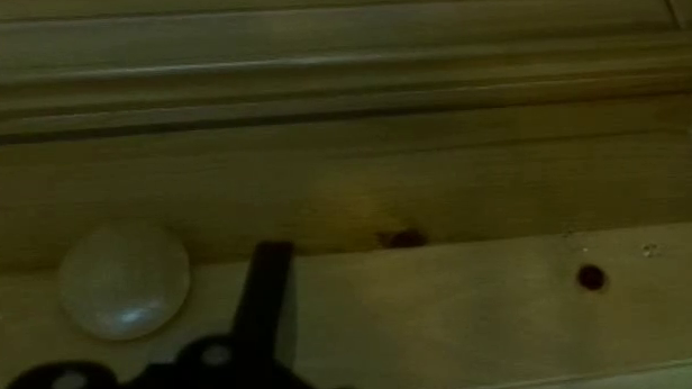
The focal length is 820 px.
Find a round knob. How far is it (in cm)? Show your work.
Position in the image: (124, 274)
Edge pixels: (60, 282), (189, 282)
Apparent span = 189 - 60 = 129 px
Physical span ≈ 4.3 cm
Depth = focal length × physical span / apparent span = 820 × 4.3 / 129 = 27.3 cm
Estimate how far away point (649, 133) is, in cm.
36.6
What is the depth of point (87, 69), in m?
0.332
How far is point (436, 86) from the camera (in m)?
0.359
